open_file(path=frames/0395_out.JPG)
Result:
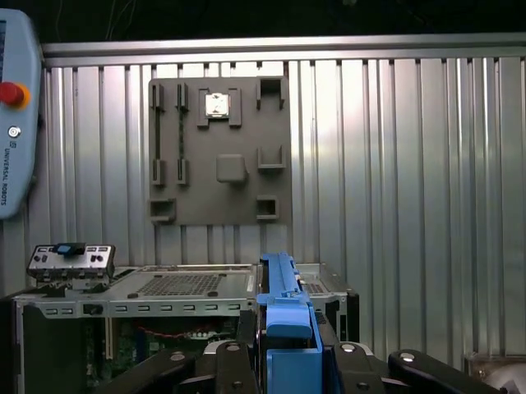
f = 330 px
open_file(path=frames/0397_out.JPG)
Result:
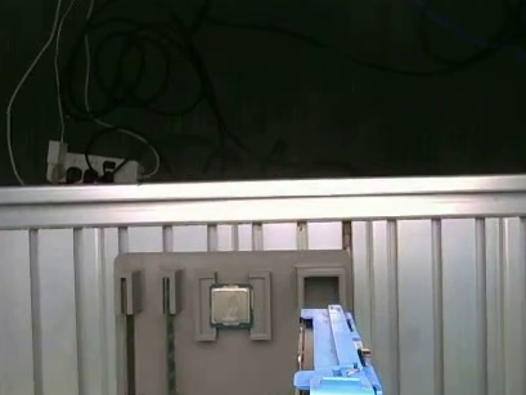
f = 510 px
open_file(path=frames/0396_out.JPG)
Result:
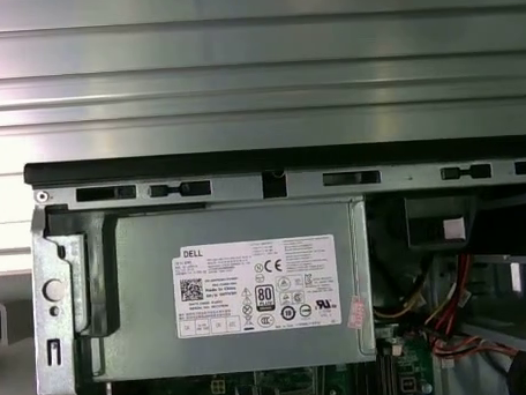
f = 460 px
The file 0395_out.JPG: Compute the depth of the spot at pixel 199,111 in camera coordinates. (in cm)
47 centimeters
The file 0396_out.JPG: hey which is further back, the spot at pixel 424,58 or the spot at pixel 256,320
the spot at pixel 424,58
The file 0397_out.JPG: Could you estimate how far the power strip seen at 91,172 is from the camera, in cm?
129 centimeters
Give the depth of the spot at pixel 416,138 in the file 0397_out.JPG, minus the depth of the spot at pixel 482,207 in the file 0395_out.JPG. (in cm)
77 centimeters
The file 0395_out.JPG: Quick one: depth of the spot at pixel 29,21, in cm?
45 centimeters
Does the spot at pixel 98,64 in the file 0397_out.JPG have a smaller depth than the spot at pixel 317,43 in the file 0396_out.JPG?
no
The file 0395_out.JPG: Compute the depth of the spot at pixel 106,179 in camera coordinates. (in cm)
49 centimeters
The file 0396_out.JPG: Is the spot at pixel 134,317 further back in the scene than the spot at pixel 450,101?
no
